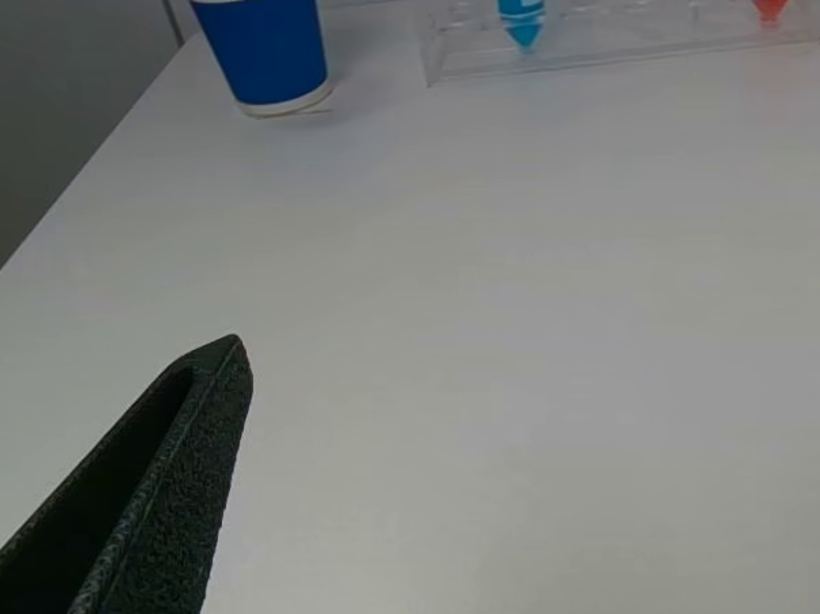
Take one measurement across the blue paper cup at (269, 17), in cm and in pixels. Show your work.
Physical size ≈ 6.5 cm
Endpoints: (202, 28), (316, 10)
Size in the image = √((316 - 202)² + (28 - 10)²) = 115 px
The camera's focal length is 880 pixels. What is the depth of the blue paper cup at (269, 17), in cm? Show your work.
Depth = focal length × physical size / size in the image = 880 × 6.5 / 115 = 49.7 cm
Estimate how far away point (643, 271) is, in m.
0.365
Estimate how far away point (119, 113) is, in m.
0.783
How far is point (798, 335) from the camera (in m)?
0.323
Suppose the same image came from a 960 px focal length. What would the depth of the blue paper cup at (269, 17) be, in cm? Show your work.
Depth = focal length × physical size / size in the image = 960 × 6.5 / 115 = 54.3 cm
